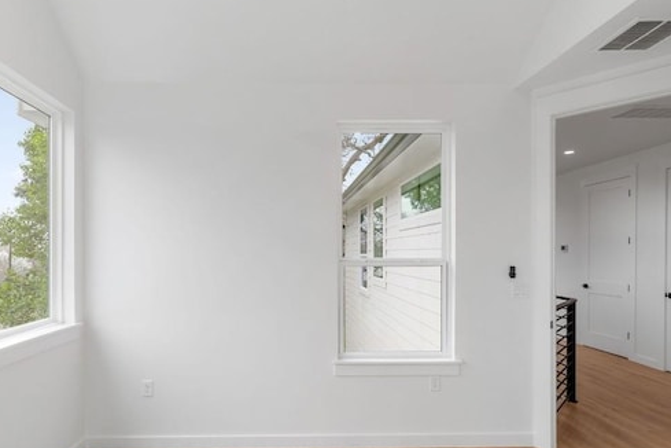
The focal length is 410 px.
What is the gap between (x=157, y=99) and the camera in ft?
9.37

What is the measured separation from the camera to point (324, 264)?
2909 mm

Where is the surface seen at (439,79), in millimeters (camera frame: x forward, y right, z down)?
(3045, 721, -1013)

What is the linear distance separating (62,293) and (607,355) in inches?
256

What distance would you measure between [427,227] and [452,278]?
0.41m

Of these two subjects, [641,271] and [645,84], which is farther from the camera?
[641,271]

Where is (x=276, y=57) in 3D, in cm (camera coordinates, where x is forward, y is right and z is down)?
(282, -41, -112)

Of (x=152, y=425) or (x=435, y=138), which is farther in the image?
(x=435, y=138)

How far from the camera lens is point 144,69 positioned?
2.79 metres

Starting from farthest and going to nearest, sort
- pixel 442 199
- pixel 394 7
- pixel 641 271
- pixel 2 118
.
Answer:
1. pixel 641 271
2. pixel 442 199
3. pixel 394 7
4. pixel 2 118

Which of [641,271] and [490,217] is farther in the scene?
[641,271]

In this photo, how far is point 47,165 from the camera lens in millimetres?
2556

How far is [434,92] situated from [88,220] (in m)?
2.61

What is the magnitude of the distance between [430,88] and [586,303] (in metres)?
4.91

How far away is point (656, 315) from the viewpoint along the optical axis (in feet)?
17.3

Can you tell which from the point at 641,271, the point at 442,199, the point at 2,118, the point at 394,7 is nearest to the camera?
the point at 2,118

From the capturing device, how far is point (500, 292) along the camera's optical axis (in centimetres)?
303

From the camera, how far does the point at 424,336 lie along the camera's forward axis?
3.09 m

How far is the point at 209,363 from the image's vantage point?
277cm

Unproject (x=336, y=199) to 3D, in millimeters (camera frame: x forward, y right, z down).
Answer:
(2944, 0, -166)

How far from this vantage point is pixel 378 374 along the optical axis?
289 cm

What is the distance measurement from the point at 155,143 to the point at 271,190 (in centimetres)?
88

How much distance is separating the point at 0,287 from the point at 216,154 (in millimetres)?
1523
